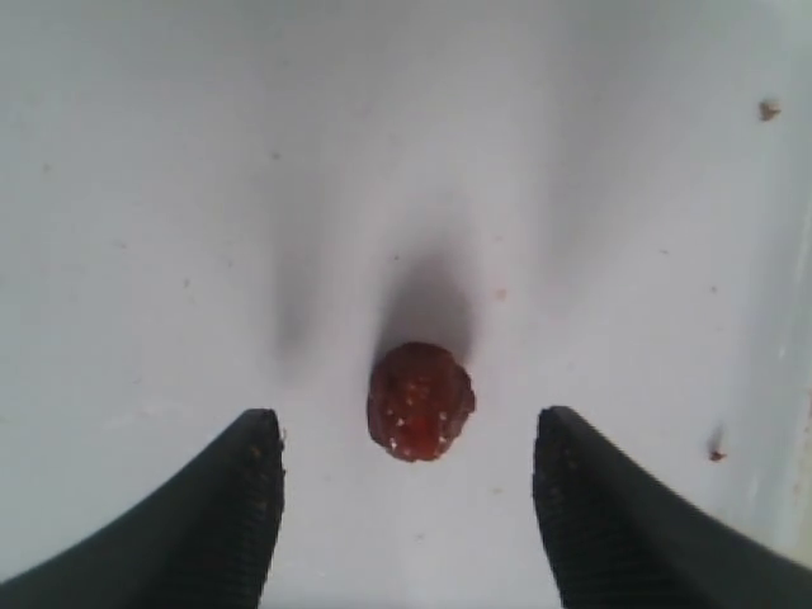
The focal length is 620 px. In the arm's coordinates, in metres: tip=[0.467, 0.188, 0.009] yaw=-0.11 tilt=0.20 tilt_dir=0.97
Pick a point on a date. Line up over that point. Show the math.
Date: at (419, 400)
Spot straight below the gripper: (409, 446)
Offset right in the image ≈ 0.001 m
Offset up in the image ≈ 0.009 m
Image right, in the arm's axes = (cos(yaw), sin(yaw)) = (cos(-0.11), sin(-0.11)) = (0.994, -0.110)
Image up, in the arm's axes = (-sin(yaw), cos(yaw)) = (0.110, 0.994)
Move = offset right × image right + offset up × image up = 0.001 × (0.994, -0.110) + 0.009 × (0.110, 0.994) = (0.002, 0.009) m
Goal = tip + move = (0.467, 0.188) + (0.002, 0.009) = (0.469, 0.197) m
Distance to move = √(0.002² + 0.009²) = 0.009 m
Lined up before moving (within 0.02 m)? 0.009 < 0.02, so yes
